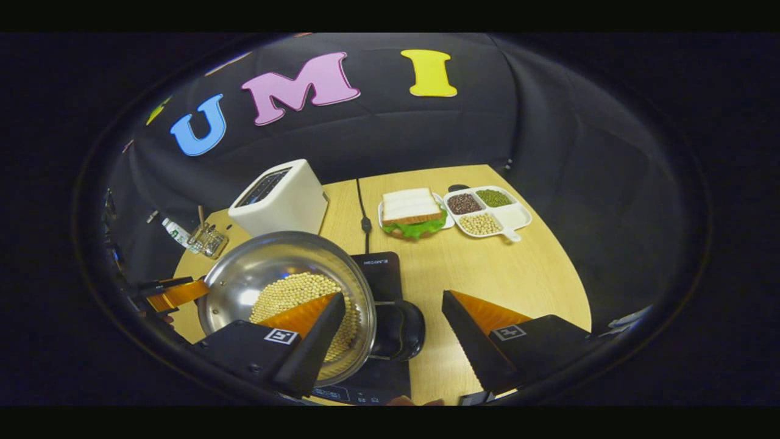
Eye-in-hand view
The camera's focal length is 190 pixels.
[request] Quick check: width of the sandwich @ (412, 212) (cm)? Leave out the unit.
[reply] 10.8
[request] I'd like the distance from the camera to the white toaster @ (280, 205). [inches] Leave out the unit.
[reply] 9.9
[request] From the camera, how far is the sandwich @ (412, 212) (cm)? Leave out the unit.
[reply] 29.7
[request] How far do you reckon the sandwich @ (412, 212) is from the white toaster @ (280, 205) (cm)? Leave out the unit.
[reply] 21.7
